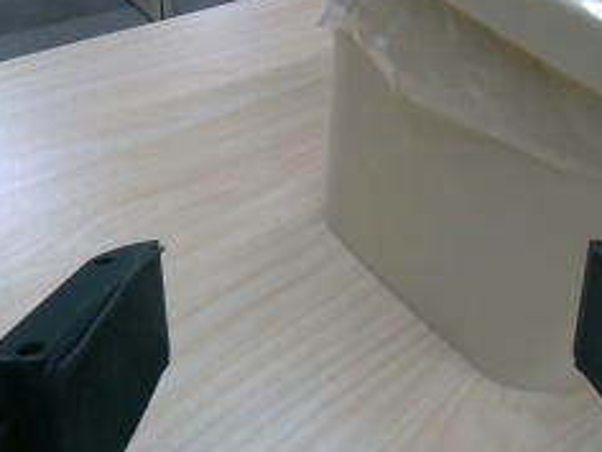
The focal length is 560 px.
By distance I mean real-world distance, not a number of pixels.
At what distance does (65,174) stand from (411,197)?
18.2cm

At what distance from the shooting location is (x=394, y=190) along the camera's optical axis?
216 mm

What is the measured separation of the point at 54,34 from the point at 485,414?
1.701 meters

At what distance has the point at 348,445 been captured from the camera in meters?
0.202

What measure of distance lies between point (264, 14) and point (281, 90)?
105 mm

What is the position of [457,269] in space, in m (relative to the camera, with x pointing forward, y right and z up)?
(0.208, 0.060, -0.017)

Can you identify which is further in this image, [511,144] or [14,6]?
[14,6]

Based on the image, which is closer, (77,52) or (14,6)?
(77,52)

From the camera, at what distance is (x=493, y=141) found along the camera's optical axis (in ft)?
0.538

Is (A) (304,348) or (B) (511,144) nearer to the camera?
(B) (511,144)

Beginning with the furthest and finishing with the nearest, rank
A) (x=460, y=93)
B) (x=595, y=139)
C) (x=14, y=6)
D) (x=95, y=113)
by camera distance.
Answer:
(x=14, y=6) → (x=95, y=113) → (x=460, y=93) → (x=595, y=139)

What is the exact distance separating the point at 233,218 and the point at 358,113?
92 mm

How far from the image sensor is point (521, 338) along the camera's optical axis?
201mm

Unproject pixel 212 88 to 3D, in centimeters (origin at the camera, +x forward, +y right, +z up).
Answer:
(35.2, -5.5, 8.6)

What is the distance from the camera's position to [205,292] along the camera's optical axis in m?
0.244

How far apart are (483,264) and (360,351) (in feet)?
0.215

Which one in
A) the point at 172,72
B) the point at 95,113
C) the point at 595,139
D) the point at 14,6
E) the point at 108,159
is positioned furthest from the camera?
the point at 14,6

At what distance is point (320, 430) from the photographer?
20.5 cm

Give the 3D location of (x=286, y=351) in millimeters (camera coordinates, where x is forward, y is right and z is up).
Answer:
(227, -5, -51)

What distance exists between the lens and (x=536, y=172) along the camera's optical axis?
0.518 feet

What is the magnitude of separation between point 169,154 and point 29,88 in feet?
0.347

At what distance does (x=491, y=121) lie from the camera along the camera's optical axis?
0.518ft

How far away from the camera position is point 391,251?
0.777 ft
